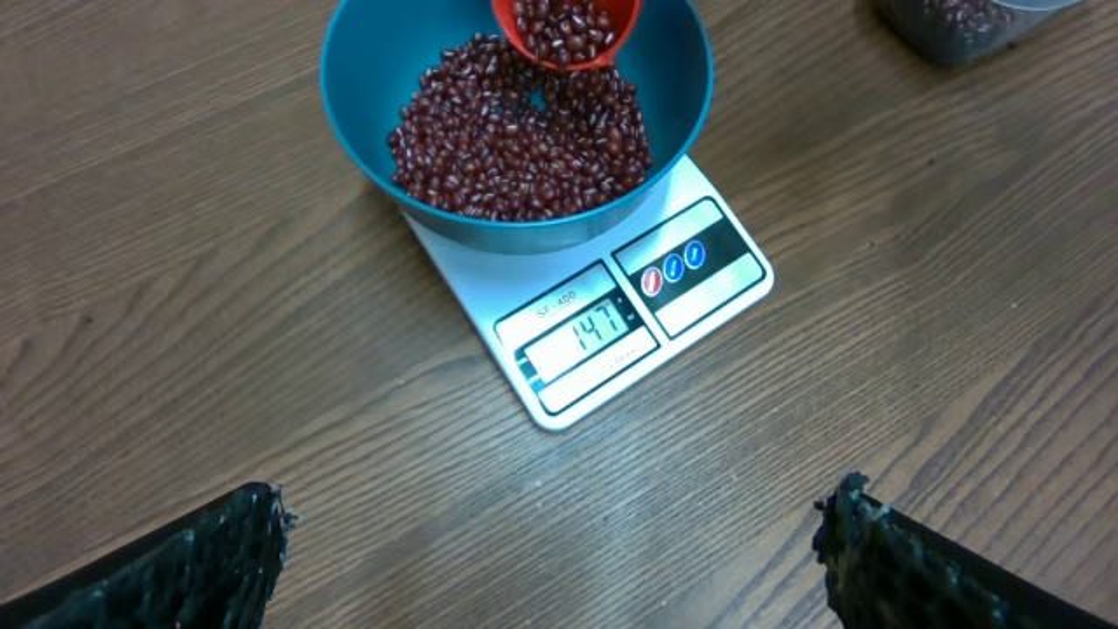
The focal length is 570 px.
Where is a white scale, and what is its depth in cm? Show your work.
Position in the image: (587, 311)
Endpoints: (477, 331), (709, 182)
Apparent size = √((709 - 477)² + (331 - 182)²) = 276 px
True size ≈ 15.2 cm
Distance from the camera = focal length · true size / apparent size = 570 · 15.2 / 276 = 31.4 cm
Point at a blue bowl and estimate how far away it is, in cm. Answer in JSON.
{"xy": [386, 35], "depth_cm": 27.1}
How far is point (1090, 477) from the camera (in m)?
0.289
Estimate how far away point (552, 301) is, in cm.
29.1
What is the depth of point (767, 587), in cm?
26.7
